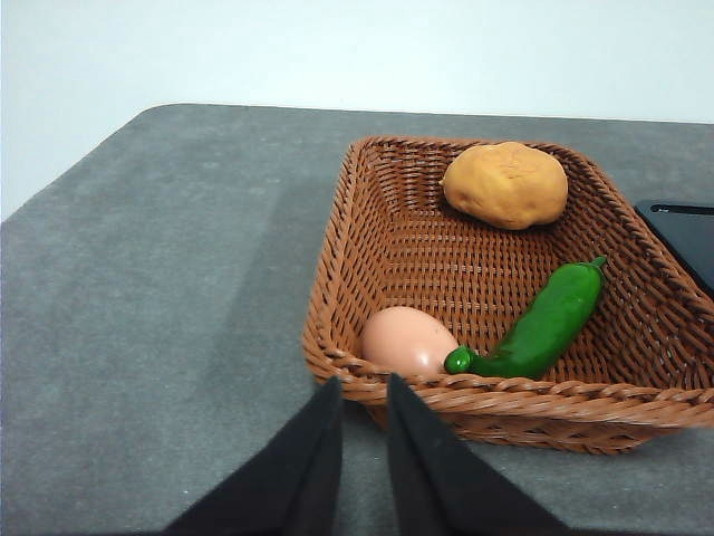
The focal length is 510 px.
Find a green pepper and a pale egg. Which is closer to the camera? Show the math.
Green pepper: at (541, 324), depth ≈ 27.2 cm
Pale egg: at (407, 341), depth ≈ 24.1 cm
Depths: 24.1 < 27.2
Closer to the camera: pale egg
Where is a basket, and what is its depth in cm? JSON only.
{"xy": [368, 223], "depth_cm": 35.2}
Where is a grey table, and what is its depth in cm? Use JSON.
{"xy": [157, 290], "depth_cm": 34.2}
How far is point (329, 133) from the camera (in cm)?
62.6
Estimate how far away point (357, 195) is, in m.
0.35
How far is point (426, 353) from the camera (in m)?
0.24
